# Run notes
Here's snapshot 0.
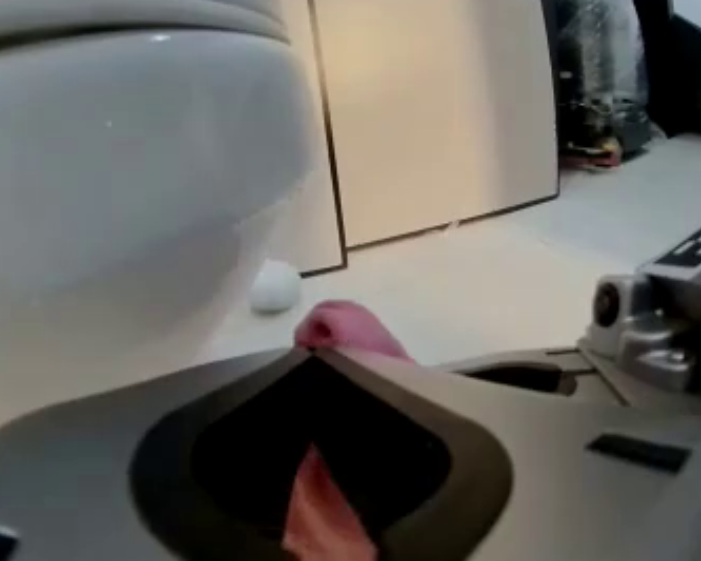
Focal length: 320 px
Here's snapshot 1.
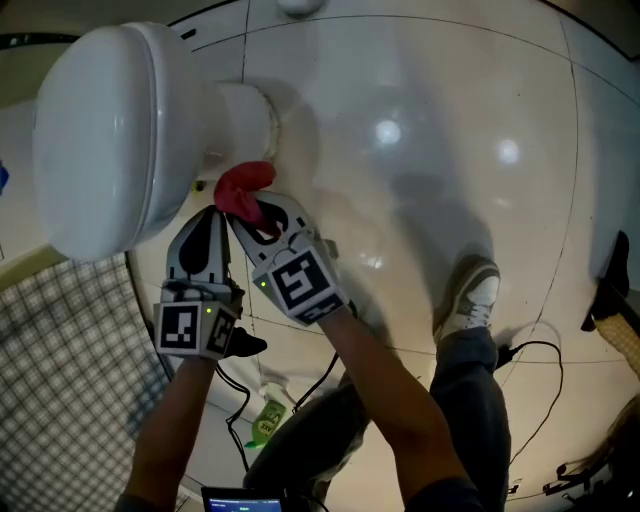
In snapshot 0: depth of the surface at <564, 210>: 28.9 inches
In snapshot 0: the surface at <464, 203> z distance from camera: 28.3 inches
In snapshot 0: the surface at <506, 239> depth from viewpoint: 25.5 inches
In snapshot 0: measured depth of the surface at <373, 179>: 24.6 inches
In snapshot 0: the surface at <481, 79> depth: 24.1 inches
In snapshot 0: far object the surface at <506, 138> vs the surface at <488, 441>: The surface at <506, 138>
